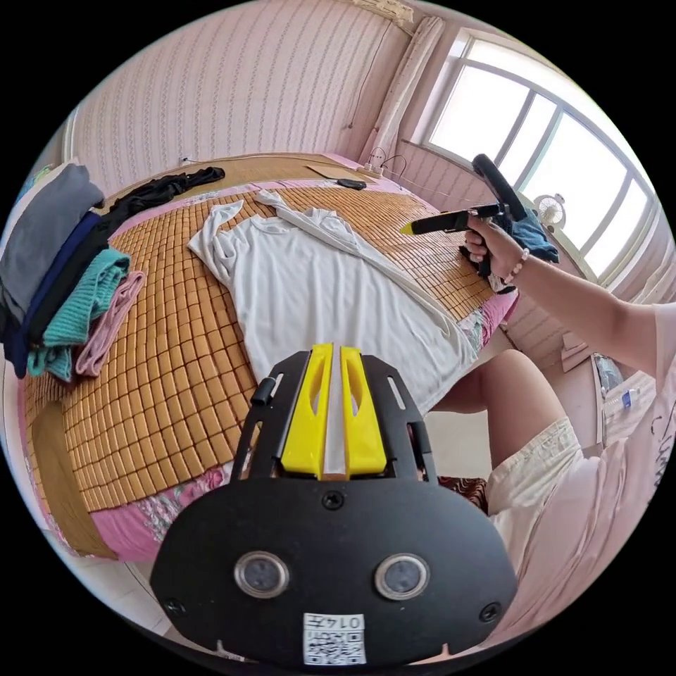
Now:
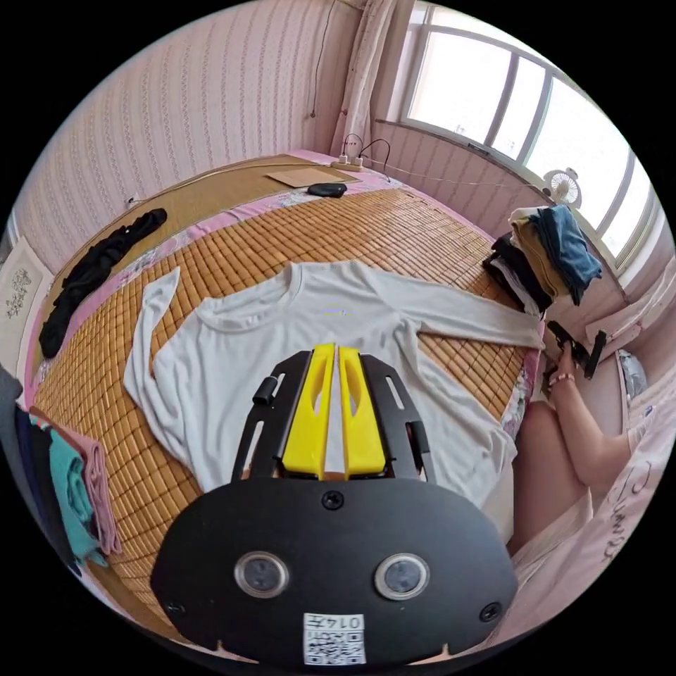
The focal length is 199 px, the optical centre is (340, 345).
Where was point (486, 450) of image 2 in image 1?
[444, 332]
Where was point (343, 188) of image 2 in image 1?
[364, 185]
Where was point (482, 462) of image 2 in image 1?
[441, 339]
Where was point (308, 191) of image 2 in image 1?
[337, 182]
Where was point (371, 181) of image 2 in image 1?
[386, 186]
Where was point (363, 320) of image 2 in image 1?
[363, 245]
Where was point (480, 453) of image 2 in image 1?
[438, 331]
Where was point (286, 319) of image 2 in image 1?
[315, 234]
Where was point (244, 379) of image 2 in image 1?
[283, 252]
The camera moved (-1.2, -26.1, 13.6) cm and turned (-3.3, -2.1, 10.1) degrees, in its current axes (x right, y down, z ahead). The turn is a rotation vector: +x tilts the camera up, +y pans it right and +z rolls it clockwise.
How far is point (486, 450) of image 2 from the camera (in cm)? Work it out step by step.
In image 1: (444, 332)
Lens distortion: too large to triangulate
Depth ≈ 24.7 cm
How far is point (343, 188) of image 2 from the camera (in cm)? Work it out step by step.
In image 1: (364, 185)
Lens distortion: too large to triangulate
Depth ≈ 64.5 cm
